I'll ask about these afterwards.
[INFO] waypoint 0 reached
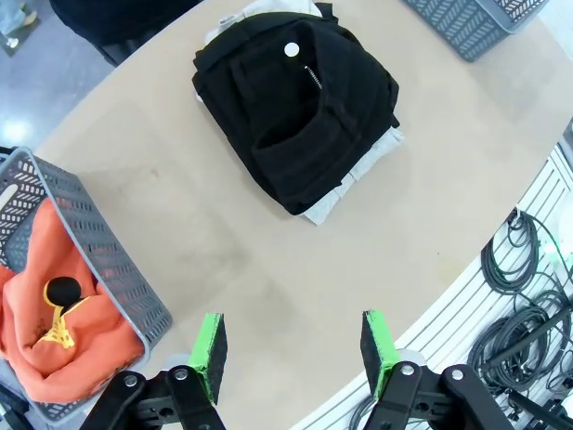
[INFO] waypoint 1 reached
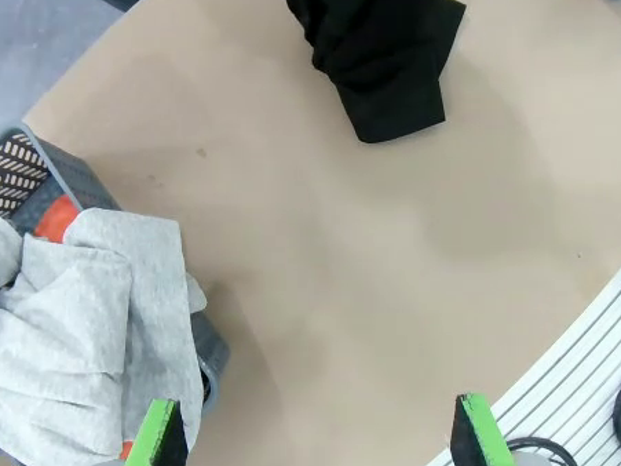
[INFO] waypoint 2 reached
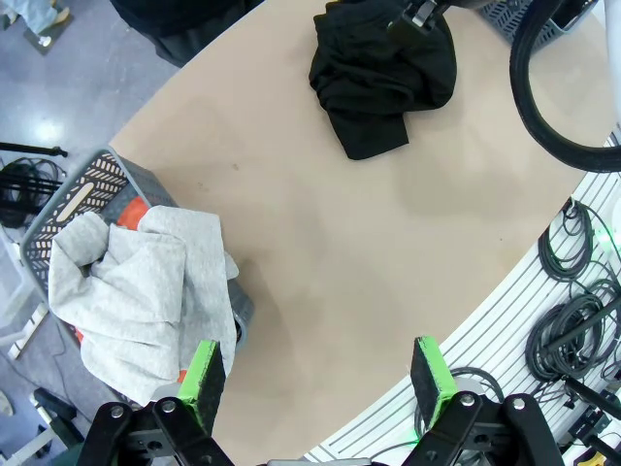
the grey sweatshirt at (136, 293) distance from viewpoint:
327 mm.
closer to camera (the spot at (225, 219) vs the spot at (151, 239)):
The spot at (151, 239).
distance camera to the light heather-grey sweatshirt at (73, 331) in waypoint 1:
321 mm.
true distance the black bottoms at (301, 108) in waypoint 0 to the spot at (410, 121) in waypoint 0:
200 mm.
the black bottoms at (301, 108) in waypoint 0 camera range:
359 mm.
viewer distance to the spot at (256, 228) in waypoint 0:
447 mm.
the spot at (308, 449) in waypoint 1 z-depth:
497 mm.
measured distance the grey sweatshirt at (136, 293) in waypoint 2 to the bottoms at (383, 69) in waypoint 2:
419 mm.
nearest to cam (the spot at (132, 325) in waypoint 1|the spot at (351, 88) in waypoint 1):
The spot at (132, 325) in waypoint 1.
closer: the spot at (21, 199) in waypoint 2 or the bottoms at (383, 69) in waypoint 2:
The bottoms at (383, 69) in waypoint 2.
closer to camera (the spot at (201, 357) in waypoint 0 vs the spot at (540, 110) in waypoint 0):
The spot at (201, 357) in waypoint 0.
